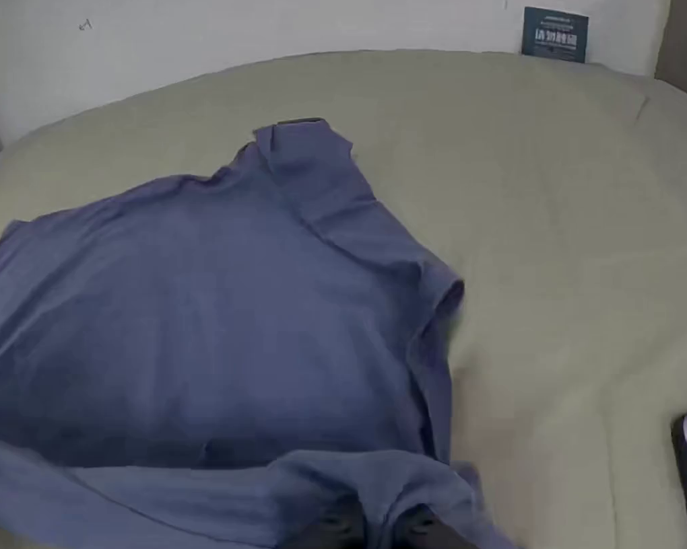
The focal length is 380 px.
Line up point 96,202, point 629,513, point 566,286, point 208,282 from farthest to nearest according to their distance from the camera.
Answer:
point 96,202 → point 208,282 → point 566,286 → point 629,513

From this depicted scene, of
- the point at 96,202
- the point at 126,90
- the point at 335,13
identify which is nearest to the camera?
the point at 96,202

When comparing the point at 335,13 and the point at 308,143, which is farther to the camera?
the point at 335,13

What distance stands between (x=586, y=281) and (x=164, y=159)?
547mm

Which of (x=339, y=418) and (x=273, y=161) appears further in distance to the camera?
(x=273, y=161)

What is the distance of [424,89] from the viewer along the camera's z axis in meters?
0.58

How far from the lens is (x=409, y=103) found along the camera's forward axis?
0.53 m

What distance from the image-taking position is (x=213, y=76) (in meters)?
0.84

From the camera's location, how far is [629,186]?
33.9 centimetres

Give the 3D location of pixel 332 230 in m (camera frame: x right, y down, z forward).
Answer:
(-0.010, -0.037, 0.324)

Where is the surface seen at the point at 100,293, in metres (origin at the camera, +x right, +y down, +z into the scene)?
(-0.238, 0.010, 0.331)

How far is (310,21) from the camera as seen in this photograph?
2.807 ft

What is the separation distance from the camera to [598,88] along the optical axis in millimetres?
572

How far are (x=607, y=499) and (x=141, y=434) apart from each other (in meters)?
0.30

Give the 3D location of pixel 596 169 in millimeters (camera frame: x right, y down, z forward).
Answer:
(281, -131, 365)

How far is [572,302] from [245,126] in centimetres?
49.8

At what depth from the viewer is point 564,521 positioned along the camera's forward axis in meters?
0.16

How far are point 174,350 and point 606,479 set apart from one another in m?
0.31

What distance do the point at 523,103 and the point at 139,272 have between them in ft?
1.82

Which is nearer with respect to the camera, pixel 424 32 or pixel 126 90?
pixel 424 32

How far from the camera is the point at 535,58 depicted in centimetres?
73.3

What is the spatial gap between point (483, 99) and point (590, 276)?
1.248 feet

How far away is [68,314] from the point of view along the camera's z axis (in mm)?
321
